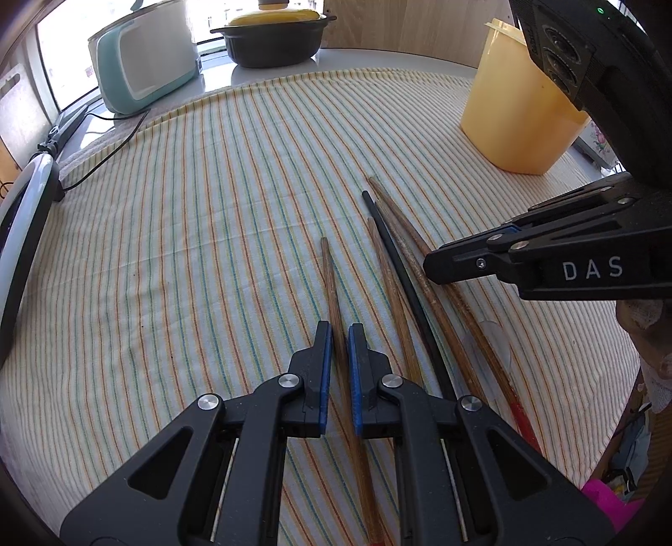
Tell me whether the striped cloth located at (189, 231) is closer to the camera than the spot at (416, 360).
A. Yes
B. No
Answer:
B
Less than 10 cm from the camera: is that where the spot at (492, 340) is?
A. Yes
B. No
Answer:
B
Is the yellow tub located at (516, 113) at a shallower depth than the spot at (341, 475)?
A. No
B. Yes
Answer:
A
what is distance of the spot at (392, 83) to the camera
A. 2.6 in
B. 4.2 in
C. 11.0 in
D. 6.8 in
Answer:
C
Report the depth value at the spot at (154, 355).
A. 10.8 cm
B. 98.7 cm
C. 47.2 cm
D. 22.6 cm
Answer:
A
